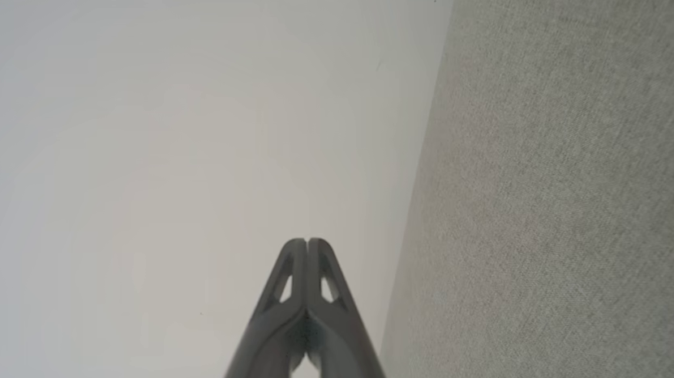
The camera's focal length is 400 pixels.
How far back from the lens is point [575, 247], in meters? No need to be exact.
Its depth is about 0.18 meters.

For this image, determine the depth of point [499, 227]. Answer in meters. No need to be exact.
It's roughly 0.24 meters from the lens.

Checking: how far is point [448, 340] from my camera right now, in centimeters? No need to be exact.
Looks like 32 centimeters.

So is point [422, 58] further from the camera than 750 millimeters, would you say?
no

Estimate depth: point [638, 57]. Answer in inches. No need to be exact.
It's about 6 inches away.

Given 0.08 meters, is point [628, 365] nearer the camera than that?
no

